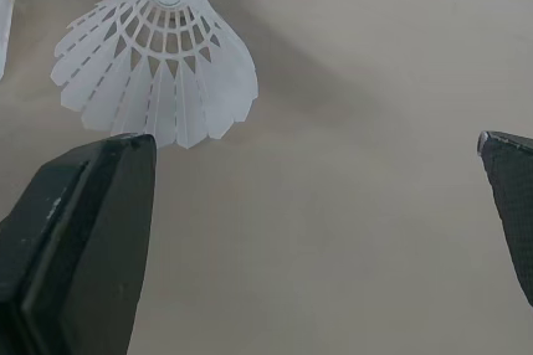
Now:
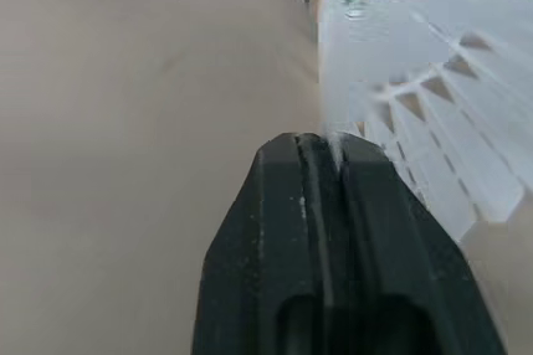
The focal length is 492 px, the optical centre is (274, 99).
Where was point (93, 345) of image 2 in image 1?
out of view
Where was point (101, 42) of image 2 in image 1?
out of view
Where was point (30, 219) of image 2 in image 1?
out of view
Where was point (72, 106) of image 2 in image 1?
out of view
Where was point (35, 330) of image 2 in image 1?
out of view
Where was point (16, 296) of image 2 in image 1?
out of view
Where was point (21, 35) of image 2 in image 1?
out of view
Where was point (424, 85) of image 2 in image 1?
out of view
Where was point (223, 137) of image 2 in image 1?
out of view
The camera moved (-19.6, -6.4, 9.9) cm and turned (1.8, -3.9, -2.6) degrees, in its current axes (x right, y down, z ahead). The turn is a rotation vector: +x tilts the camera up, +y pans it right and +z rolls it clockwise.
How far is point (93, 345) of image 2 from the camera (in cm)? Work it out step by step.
Match in image 1: out of view, so can't triangulate
Estimated depth ≈ 8.2 cm
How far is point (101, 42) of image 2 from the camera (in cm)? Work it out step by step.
Match in image 1: out of view, so can't triangulate
Estimated depth ≈ 11.5 cm
